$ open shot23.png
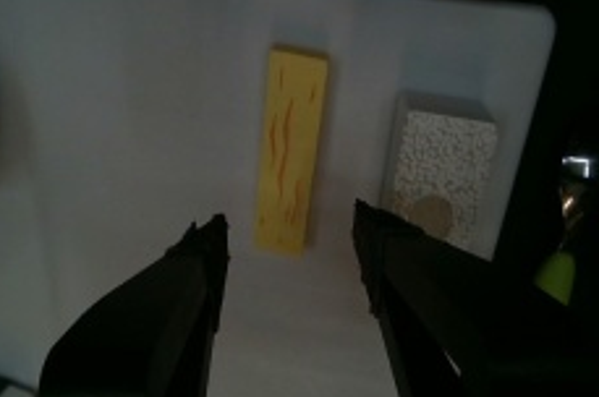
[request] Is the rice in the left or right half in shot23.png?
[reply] right
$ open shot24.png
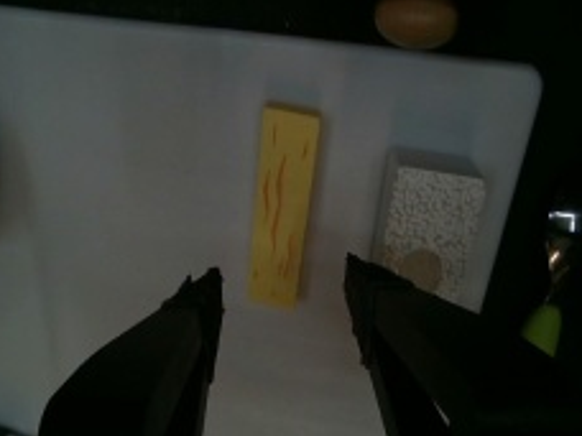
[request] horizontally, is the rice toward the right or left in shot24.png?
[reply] right
